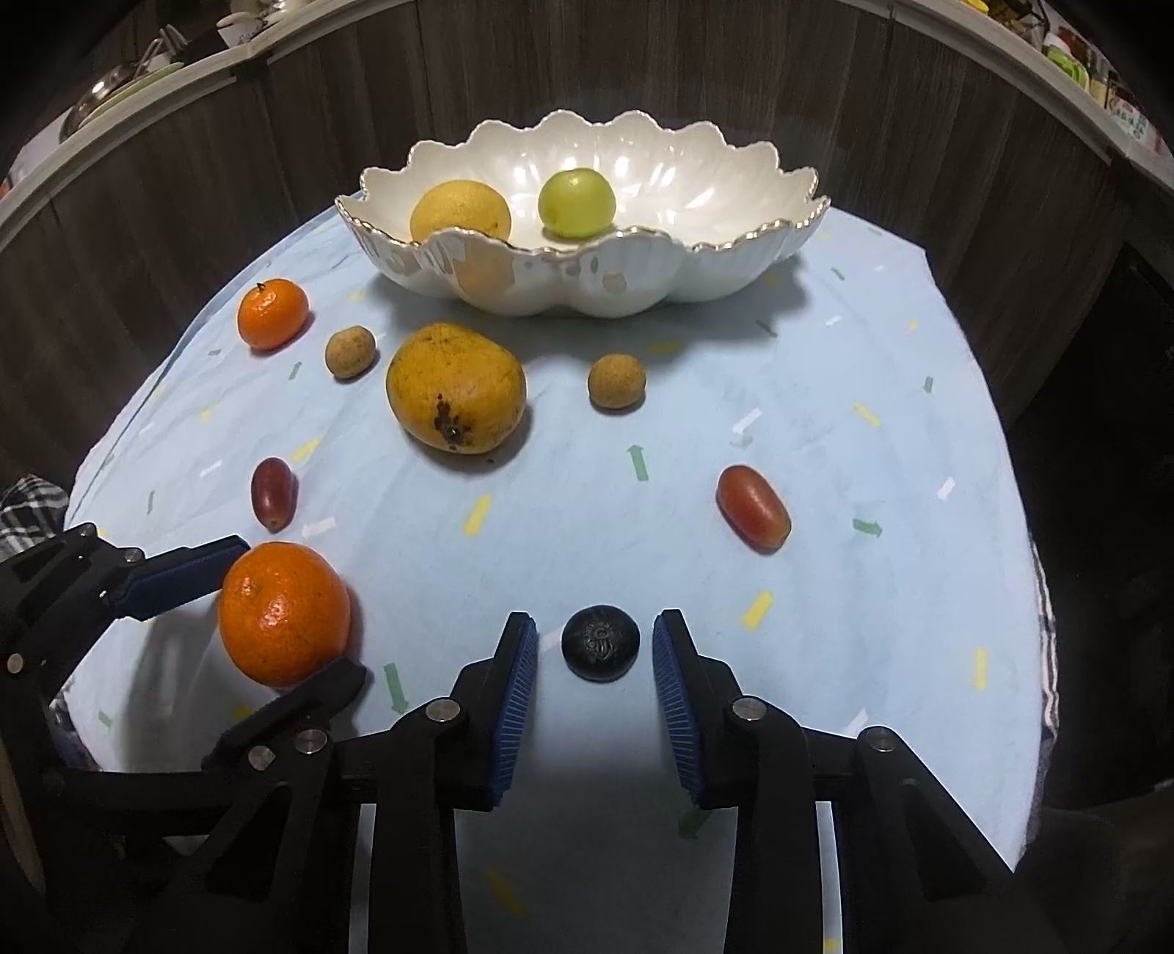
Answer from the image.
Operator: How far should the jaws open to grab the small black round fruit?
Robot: 2.1 cm.
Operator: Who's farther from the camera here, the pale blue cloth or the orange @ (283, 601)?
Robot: The pale blue cloth.
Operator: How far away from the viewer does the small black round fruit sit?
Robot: 11.8 cm.
